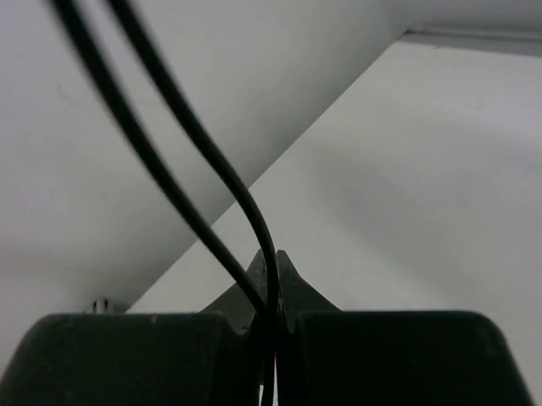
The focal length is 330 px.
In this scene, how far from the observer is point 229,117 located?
59.2cm

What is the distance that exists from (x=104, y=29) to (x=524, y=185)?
21.20 inches

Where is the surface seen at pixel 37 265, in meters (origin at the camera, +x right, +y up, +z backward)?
(-0.399, -0.101, -0.554)

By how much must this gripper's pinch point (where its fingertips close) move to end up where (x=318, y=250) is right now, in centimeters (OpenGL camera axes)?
(5.5, -3.2, -25.7)

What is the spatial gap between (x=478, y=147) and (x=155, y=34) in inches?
17.92

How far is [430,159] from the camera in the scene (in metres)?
0.387

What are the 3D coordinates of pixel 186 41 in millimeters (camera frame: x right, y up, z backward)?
(-135, 250, -505)

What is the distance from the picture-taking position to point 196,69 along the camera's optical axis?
0.530 m

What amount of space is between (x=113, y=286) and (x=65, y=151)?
0.276 meters

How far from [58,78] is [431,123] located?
1.641 feet

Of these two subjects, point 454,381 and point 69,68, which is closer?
point 454,381

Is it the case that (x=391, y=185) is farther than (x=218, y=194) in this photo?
No

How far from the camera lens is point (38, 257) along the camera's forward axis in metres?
0.549

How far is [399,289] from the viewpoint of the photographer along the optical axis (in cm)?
32.3

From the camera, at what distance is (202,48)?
51.9 cm

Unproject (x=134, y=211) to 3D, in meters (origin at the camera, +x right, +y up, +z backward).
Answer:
(-0.250, -0.012, -0.590)

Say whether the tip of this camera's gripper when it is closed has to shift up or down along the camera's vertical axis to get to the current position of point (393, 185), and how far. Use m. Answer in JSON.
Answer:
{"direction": "up", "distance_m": 0.047}

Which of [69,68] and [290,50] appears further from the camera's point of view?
[290,50]

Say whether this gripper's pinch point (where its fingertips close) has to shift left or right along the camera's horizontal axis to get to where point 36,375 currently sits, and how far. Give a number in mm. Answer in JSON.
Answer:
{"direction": "left", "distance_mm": 20}

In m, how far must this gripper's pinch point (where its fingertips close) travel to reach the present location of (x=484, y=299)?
0.227

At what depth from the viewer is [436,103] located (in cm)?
43.0

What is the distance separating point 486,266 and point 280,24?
0.481m

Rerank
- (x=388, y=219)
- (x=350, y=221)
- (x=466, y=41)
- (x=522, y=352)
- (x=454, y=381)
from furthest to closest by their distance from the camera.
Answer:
1. (x=466, y=41)
2. (x=350, y=221)
3. (x=388, y=219)
4. (x=522, y=352)
5. (x=454, y=381)

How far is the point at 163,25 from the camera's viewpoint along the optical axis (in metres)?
0.481

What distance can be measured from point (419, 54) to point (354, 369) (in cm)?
57.5

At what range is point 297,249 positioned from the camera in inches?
16.72

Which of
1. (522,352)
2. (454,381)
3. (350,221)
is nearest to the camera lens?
(454,381)
